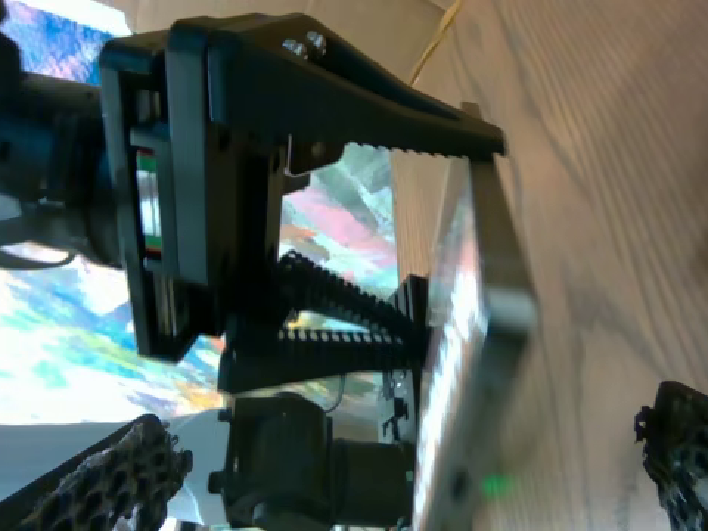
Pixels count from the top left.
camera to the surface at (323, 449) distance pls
0.342 meters
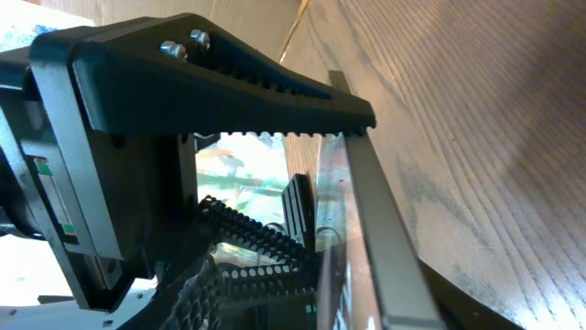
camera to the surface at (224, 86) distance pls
0.072 meters
